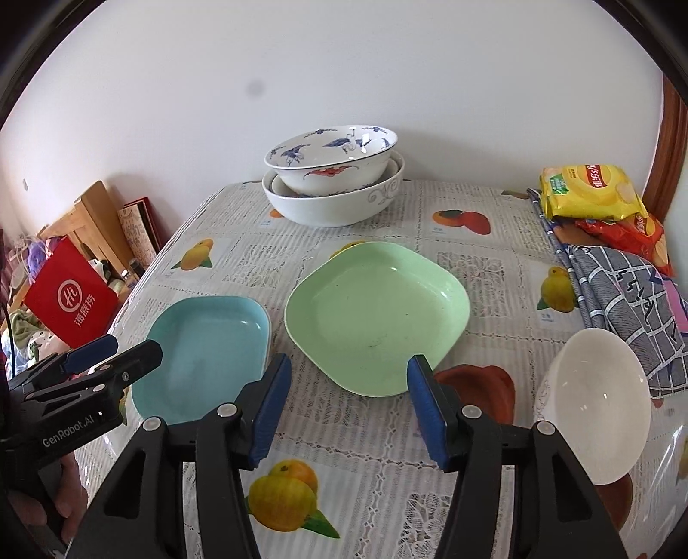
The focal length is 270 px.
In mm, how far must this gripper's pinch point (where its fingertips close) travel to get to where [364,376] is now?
89

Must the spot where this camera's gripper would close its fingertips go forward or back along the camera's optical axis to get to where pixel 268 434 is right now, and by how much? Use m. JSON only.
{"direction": "back", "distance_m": 0.054}

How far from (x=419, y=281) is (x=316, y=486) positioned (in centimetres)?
21.3

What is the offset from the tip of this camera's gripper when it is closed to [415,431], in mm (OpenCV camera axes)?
(49, 68, 48)

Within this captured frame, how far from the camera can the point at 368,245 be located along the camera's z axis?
0.271m

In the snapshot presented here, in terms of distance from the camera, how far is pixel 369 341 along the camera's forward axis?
23.2 cm

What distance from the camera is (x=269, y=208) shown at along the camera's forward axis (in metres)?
0.402

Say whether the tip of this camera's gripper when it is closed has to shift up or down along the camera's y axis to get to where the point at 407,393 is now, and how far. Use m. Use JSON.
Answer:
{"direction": "down", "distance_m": 0.043}

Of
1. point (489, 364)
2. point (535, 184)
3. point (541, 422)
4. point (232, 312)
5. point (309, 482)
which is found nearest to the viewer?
point (541, 422)

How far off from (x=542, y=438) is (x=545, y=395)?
0.344 ft

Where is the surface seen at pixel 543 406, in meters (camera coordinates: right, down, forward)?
(0.127, 0.074, 0.127)

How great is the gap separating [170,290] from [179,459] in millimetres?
321

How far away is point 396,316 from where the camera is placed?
245mm

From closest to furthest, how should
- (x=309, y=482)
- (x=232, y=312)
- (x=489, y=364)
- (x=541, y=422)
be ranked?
(x=541, y=422) → (x=309, y=482) → (x=489, y=364) → (x=232, y=312)

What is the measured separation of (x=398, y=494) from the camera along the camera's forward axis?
147 millimetres

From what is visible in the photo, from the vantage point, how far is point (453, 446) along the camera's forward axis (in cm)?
6.4

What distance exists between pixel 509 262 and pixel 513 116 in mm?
268

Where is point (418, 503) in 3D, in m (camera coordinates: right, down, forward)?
(0.049, 0.149, 0.140)

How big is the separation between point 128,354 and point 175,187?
1.976ft

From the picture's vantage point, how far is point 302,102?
36.1 centimetres

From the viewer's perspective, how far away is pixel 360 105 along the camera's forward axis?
0.352 meters

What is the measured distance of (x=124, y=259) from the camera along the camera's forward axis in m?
0.629

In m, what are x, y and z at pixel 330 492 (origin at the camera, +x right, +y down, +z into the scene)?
(-0.013, 0.145, 0.153)

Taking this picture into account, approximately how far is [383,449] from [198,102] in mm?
631

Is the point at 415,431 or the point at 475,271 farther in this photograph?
the point at 475,271

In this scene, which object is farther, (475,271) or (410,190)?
(410,190)

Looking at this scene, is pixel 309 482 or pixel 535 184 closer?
pixel 309 482
